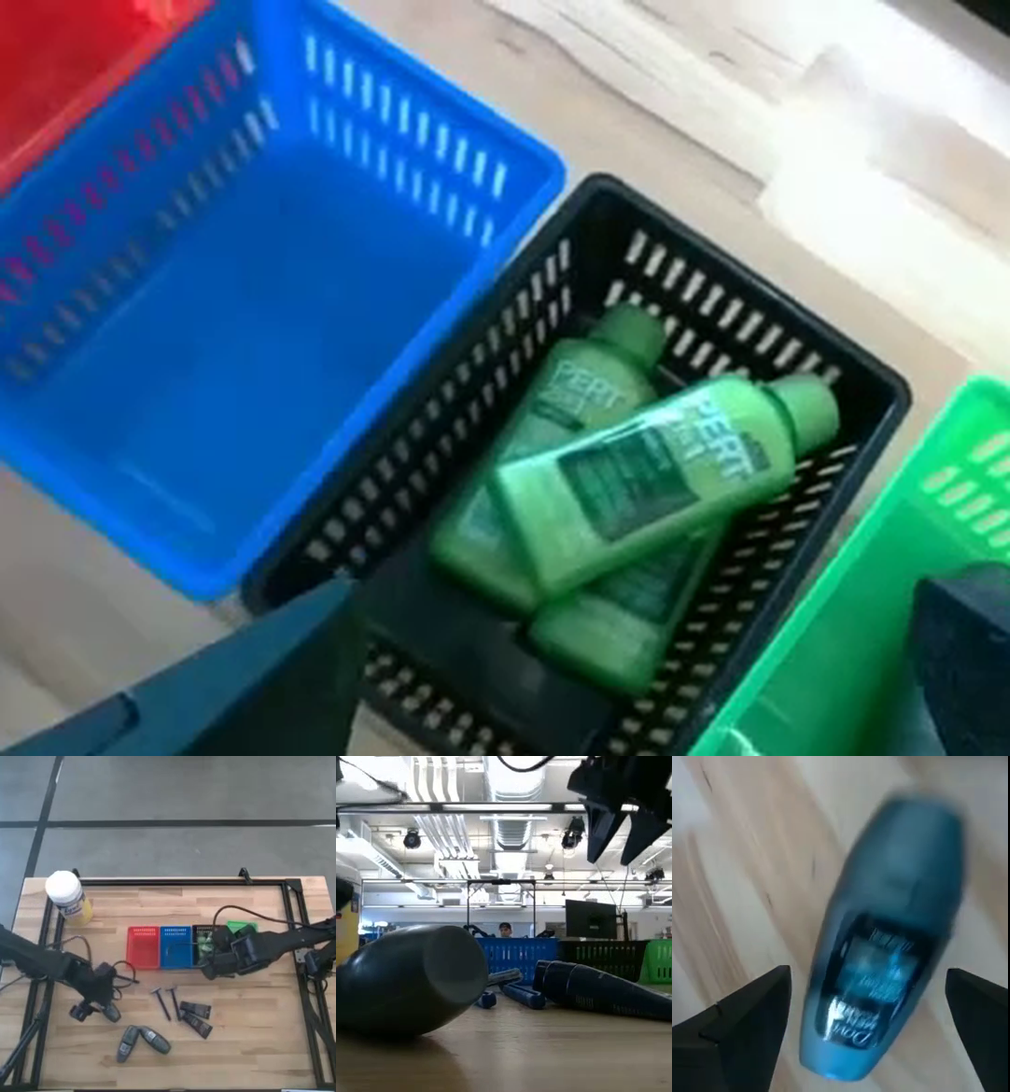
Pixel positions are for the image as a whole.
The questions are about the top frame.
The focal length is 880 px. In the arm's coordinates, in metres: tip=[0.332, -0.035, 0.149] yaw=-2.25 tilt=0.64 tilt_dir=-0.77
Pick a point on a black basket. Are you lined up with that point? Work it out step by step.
Black basket: pixel (796, 354)
Where the gripper would land if lowered straight down: (574, 688)
Offset right in the image: about 0.063 m
Offset up in the image: about 0.094 m
Image right, in the arm's axes = (cos(yaw), sin(yaw)) = (cos(-2.25), sin(-2.25)) = (-0.628, -0.778)
Image up, in the arm's axes = (-sin(yaw), cos(yaw)) = (0.778, -0.628)
Move = offset right * image right + offset up * image up = 0.063 * (-0.628, -0.778) + 0.094 * (0.778, -0.628) = (0.034, -0.108) m
Target = tip + move = (0.332, -0.035) + (0.034, -0.108) = (0.366, -0.143) m
Length of the move = sqrt(0.034^2 + (-0.108)^2) = 0.113 m
Lined up (within 0.02 m)? 0.113 >= 0.02, so no
